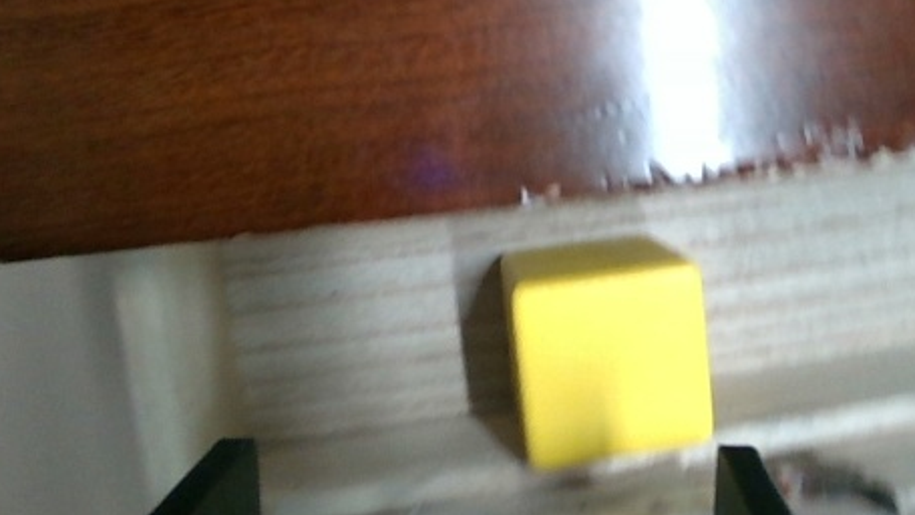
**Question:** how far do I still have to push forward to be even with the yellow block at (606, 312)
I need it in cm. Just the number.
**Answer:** 3.8

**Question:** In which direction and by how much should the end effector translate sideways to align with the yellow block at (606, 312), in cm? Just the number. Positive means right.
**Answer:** 2.7

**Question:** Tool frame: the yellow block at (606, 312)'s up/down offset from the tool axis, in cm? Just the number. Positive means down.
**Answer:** -2.2

